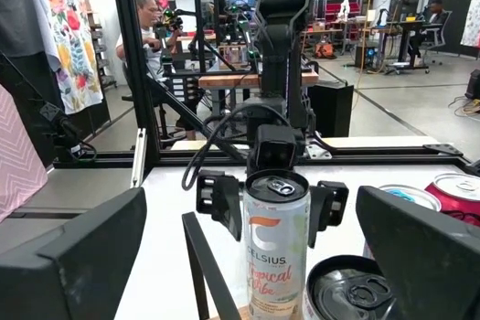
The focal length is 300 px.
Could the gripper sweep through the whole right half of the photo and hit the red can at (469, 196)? Yes.
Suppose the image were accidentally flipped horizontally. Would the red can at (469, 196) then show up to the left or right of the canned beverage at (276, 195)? Left.
